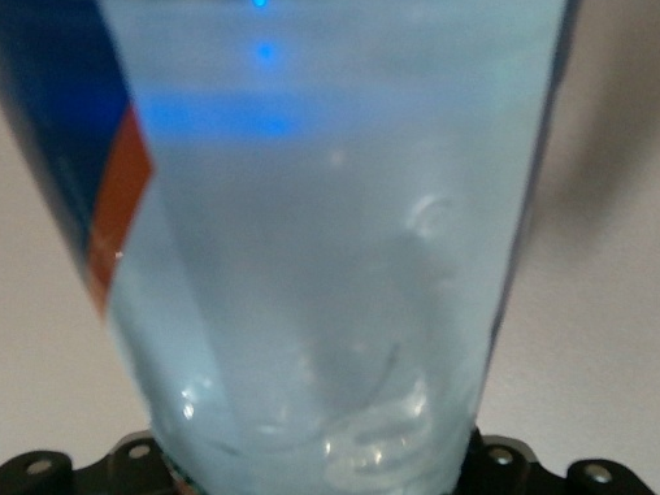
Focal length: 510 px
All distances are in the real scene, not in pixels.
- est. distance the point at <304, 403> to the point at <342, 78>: 3 in
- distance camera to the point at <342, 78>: 5 in
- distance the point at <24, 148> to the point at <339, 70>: 4 in
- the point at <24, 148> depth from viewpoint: 6 in
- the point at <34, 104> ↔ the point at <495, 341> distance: 6 in
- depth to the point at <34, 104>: 5 in
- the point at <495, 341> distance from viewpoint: 7 in
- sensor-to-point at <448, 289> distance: 6 in
